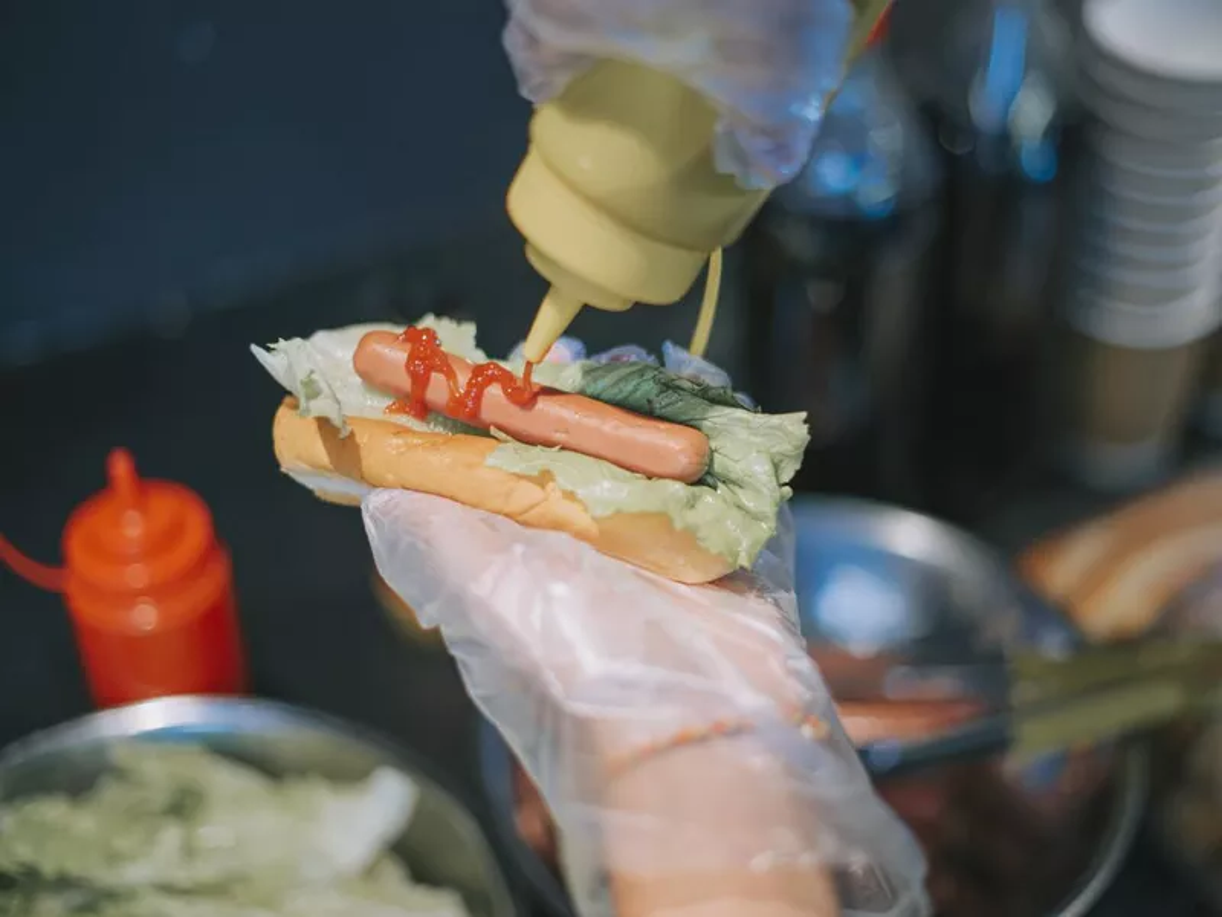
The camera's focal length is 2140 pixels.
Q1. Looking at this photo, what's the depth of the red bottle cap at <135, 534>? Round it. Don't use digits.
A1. ninety centimetres

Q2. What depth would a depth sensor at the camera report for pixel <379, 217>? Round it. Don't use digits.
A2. one hundred nineteen centimetres

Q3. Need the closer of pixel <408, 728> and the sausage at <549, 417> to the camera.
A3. the sausage at <549, 417>

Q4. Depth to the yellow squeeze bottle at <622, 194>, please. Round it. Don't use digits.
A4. fifty-nine centimetres

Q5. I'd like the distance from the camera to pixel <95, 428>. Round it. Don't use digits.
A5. one hundred twelve centimetres

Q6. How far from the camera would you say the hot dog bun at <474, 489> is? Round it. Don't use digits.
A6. sixty-seven centimetres

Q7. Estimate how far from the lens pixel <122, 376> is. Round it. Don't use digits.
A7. one hundred fifteen centimetres

